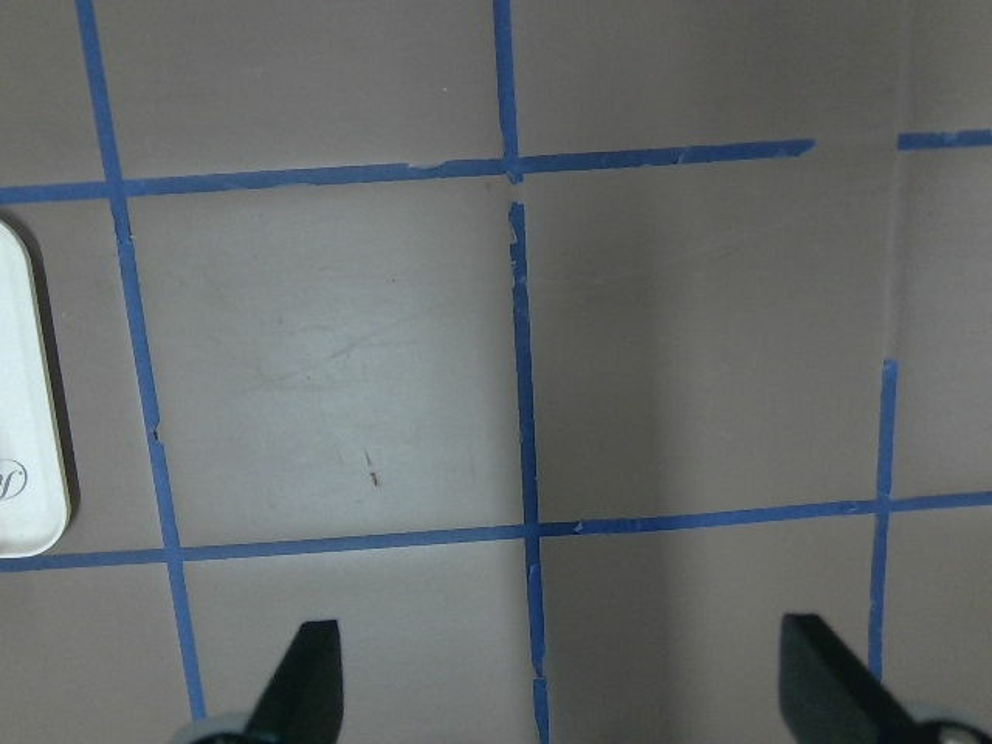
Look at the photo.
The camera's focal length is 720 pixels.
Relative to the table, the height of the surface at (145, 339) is 0 cm.
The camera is 45 cm above the table.
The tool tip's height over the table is 31 cm.
